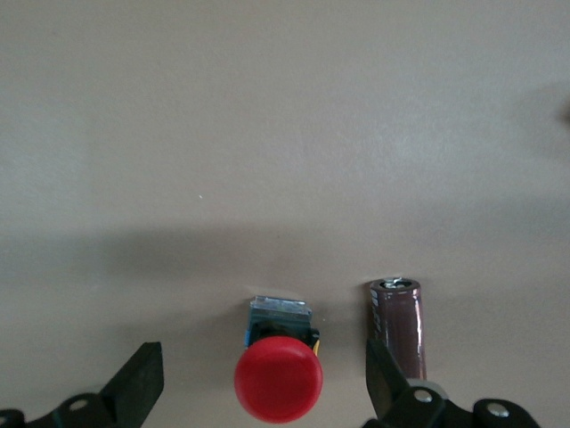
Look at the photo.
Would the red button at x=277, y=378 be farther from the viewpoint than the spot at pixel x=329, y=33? no
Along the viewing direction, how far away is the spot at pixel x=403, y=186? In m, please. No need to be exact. 0.22 m
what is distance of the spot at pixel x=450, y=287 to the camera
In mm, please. 225 mm
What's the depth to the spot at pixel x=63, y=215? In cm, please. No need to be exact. 21 cm
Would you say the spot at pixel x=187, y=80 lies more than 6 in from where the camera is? yes
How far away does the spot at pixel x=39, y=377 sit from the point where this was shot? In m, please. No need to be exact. 0.22 m
